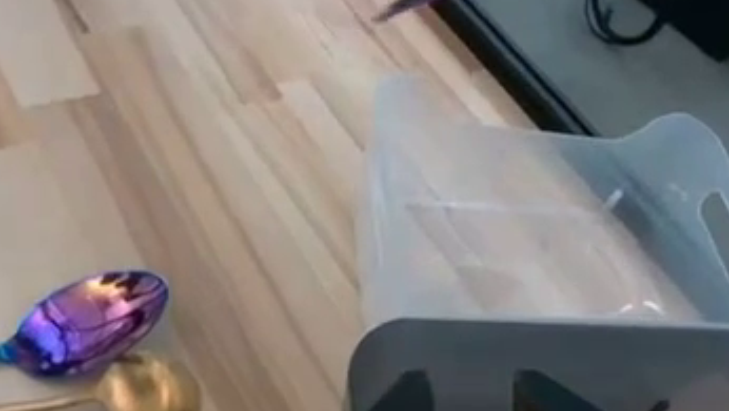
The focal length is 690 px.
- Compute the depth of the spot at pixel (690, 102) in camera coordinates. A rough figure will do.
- Roughly 215 cm from the viewpoint.
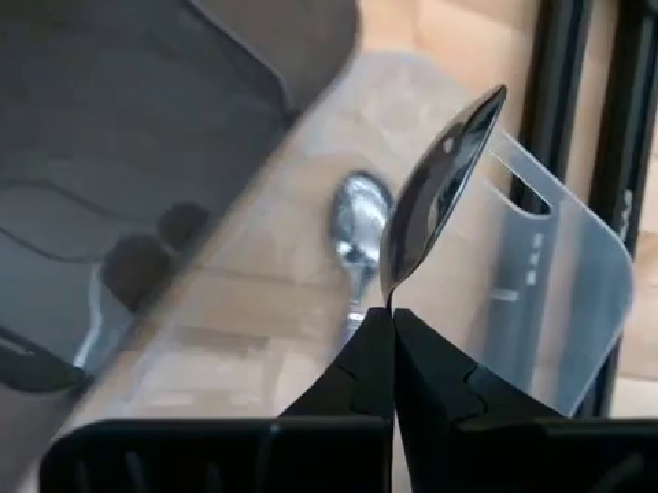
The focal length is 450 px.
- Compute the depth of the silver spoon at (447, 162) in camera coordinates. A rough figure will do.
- Roughly 10 cm from the viewpoint.
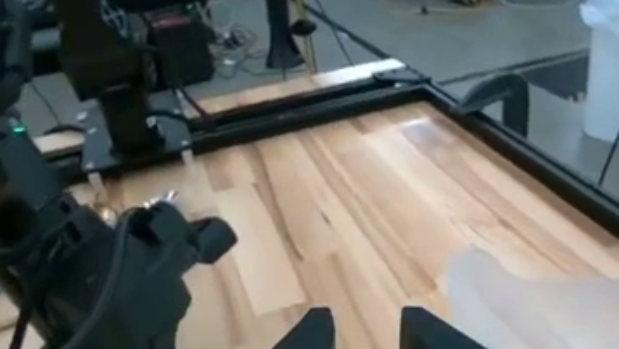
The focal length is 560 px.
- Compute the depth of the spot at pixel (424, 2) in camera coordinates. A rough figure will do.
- Roughly 446 cm from the viewpoint.
